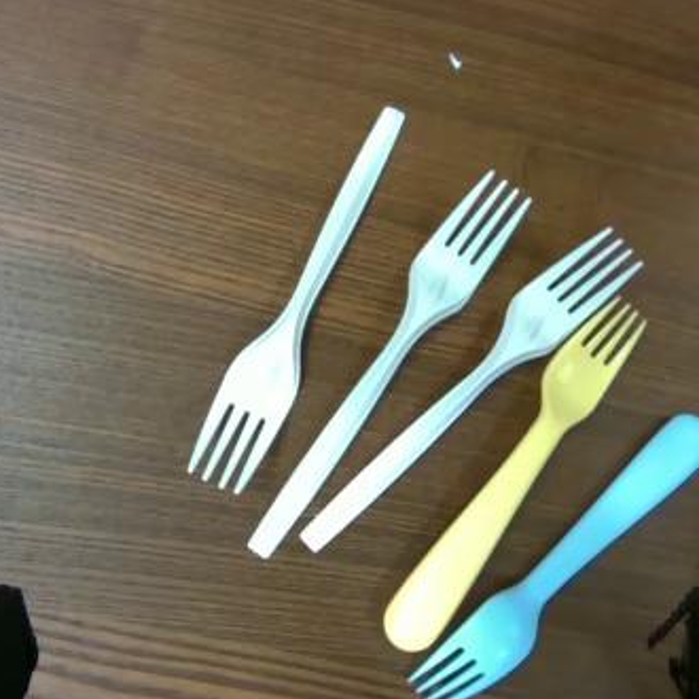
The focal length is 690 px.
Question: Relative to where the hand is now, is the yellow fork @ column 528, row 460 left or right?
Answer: right

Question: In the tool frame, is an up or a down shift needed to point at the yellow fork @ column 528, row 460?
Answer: down

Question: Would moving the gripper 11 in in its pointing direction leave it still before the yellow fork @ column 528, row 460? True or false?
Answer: false

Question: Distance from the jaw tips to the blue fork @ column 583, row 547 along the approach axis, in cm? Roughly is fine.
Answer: 14 cm

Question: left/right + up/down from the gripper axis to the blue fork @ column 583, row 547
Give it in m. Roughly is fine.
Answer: right by 0.09 m, then down by 0.11 m

